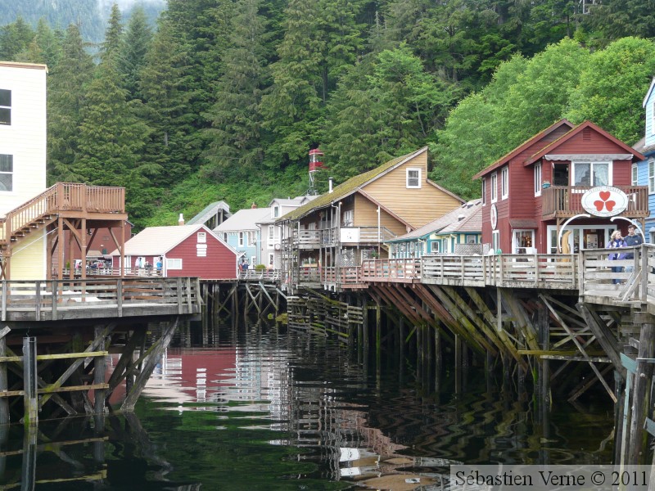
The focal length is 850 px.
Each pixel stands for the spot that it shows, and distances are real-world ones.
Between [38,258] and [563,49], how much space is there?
139 ft

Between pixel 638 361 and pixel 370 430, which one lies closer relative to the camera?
pixel 638 361

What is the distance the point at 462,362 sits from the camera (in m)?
30.2

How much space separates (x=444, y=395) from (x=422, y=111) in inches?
2069

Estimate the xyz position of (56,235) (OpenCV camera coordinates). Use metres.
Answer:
(-9.08, -0.34, 28.56)

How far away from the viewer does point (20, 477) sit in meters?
16.8

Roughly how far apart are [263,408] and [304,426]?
3.02 metres

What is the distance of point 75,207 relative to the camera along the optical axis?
2733 centimetres

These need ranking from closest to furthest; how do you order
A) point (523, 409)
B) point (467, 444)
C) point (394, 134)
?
1. point (467, 444)
2. point (523, 409)
3. point (394, 134)

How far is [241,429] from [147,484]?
528 cm

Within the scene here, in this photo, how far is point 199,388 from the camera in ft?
95.3

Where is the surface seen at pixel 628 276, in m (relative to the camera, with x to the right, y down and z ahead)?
(5.44, 0.56, 15.39)

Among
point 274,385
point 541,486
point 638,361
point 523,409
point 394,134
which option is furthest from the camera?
point 394,134

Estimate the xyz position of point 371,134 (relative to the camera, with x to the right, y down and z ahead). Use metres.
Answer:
(3.87, -9.81, 75.25)

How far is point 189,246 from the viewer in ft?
220

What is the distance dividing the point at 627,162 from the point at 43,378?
70.1 ft

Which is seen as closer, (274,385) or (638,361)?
(638,361)

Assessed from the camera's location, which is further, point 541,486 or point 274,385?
point 274,385

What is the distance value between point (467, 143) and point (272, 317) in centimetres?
1855

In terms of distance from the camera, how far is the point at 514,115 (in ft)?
178

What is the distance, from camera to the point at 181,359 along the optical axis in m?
38.3

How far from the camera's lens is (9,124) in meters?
27.6

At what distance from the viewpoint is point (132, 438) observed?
2025 centimetres
